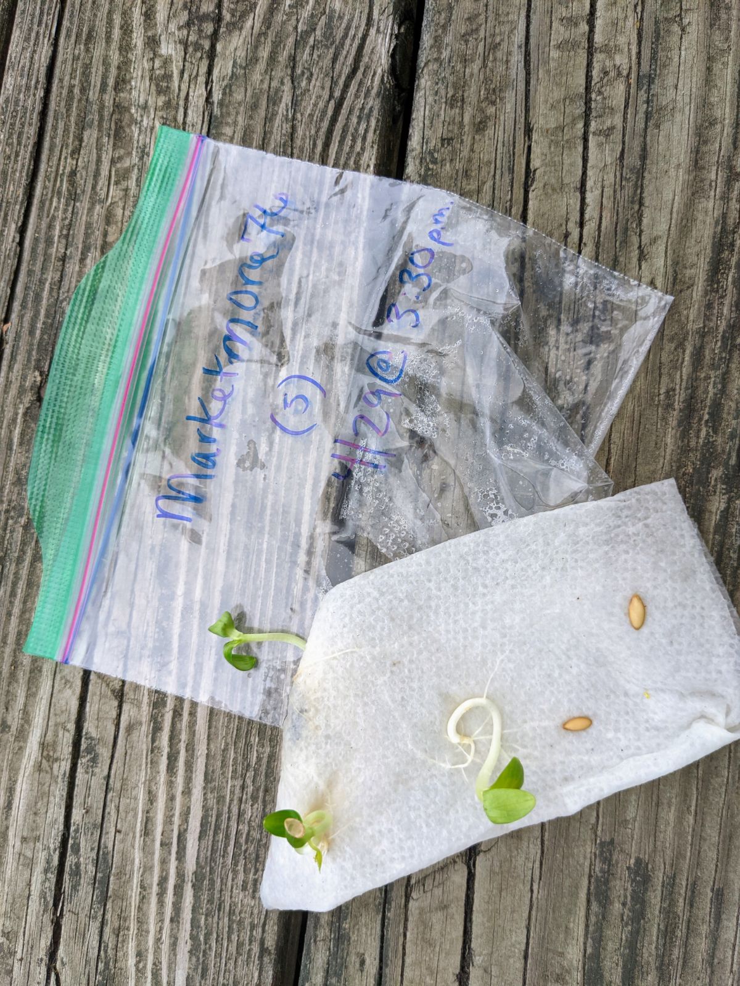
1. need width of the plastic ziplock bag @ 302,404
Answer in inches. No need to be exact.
6 inches.
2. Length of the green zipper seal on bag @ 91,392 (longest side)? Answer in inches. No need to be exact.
7 inches.
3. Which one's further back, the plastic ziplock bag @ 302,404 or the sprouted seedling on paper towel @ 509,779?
The plastic ziplock bag.
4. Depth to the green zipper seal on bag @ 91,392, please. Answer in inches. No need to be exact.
10 inches.
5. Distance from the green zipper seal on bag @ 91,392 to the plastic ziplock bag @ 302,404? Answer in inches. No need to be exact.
3 inches.
